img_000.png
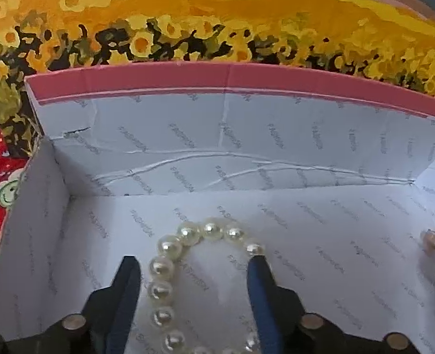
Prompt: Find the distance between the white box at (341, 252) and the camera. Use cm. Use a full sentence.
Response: Looking through the camera, the white box at (341, 252) is about 16.6 centimetres away.

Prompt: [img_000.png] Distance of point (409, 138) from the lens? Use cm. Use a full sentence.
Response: The estimated depth of point (409, 138) from the camera is 17.2 centimetres.

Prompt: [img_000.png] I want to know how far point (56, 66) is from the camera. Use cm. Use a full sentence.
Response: The distance from the camera to point (56, 66) is 15.9 centimetres.

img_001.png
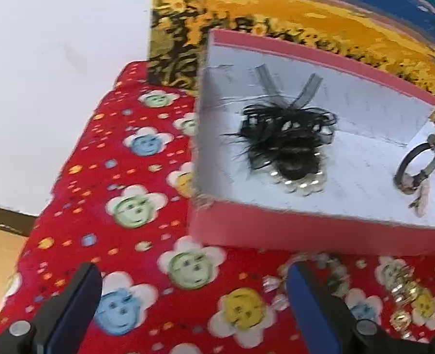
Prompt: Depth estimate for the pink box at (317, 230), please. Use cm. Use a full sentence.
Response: The pink box at (317, 230) appears at a camera distance of 17.8 centimetres.

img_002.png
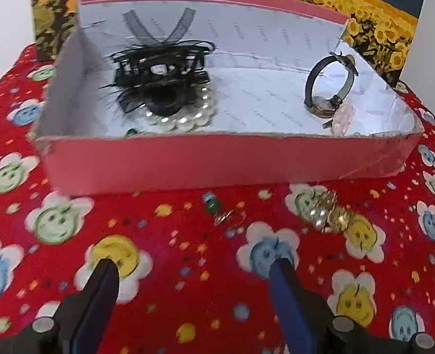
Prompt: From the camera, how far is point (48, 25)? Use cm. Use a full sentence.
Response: The depth at point (48, 25) is 25.5 centimetres.

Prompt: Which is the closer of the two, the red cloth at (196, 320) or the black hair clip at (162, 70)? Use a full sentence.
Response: Depth-wise, of the red cloth at (196, 320) and the black hair clip at (162, 70), the nearer is the red cloth.

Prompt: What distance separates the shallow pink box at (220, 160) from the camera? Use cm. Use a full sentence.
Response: From where the picture was taken, the shallow pink box at (220, 160) is about 16.7 centimetres away.

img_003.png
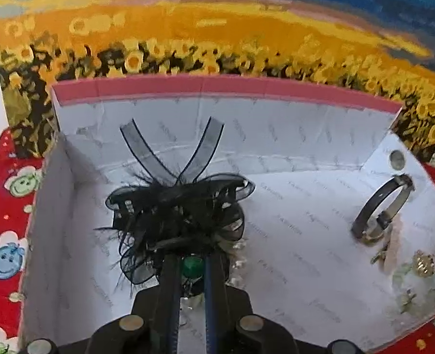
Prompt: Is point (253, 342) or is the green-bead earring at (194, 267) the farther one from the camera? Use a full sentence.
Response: As for point (253, 342) and the green-bead earring at (194, 267), the farther away is the green-bead earring at (194, 267).

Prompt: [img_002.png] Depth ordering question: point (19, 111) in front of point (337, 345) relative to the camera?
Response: No.

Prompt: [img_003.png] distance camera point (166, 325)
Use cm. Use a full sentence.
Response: The depth at point (166, 325) is 7.6 centimetres.

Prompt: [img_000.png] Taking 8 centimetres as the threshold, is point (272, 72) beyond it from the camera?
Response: Yes.

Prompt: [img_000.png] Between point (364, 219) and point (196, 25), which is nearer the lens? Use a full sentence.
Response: Looking at point (196, 25) and point (364, 219), the camera sits closer to point (196, 25).

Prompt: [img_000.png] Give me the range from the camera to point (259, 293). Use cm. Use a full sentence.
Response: The depth of point (259, 293) is 9.7 centimetres.

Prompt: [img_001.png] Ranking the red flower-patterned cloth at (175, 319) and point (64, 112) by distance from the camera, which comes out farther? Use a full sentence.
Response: Ranking the red flower-patterned cloth at (175, 319) and point (64, 112) by depth, the farther comes out as point (64, 112).

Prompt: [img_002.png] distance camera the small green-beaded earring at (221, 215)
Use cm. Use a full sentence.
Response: The depth at the small green-beaded earring at (221, 215) is 17.7 centimetres.

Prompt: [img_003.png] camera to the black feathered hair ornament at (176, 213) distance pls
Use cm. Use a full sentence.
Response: The distance from the camera to the black feathered hair ornament at (176, 213) is 14.8 centimetres.

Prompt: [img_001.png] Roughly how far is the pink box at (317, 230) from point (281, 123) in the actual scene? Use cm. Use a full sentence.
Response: Taking depth into account, the pink box at (317, 230) and point (281, 123) are 9.2 centimetres apart.

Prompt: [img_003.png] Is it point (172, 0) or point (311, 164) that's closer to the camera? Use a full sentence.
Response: Of point (172, 0) and point (311, 164), the shallower in depth is point (172, 0).

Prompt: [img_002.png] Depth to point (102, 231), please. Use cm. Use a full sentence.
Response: Point (102, 231) lies at roughly 15.6 centimetres from the camera.

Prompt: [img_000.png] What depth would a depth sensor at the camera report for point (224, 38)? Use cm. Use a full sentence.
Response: The camera is separated from point (224, 38) by 16.2 centimetres.

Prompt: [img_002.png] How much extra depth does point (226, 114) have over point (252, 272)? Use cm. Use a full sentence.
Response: The extra depth of point (226, 114) over point (252, 272) is 8.5 centimetres.

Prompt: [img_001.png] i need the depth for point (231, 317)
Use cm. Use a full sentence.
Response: Relative to the camera, point (231, 317) sits at a depth of 16.3 centimetres.

